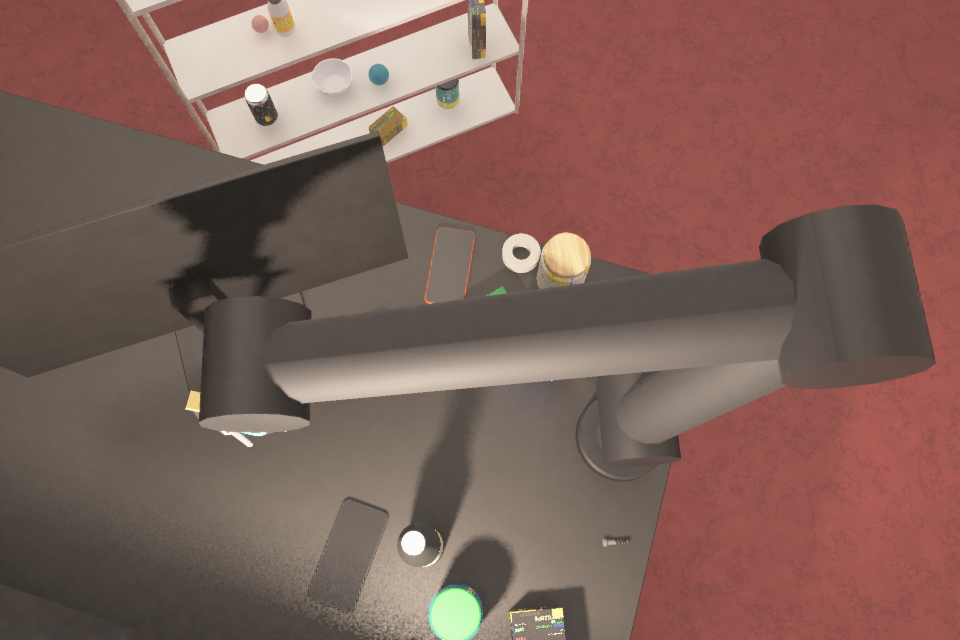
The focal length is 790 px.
Prompt: Depth reading at the spot at [170, 26]? Round it.
Response: 2.6 metres

Prompt: Depth reading at the jar @ [563, 261]? Round it.
Response: 1.2 metres

Prompt: Depth reading at the bottle @ [420, 545]? Round it.
Response: 1.0 metres

Prompt: Depth reading at the monitor @ [195, 256]? Round it.
Response: 1.0 metres

Prompt: Depth reading at the spot at [619, 387]? Round it.
Response: 1.1 metres

Prompt: Depth reading at the spot at [815, 468]? Round it.
Response: 2.2 metres

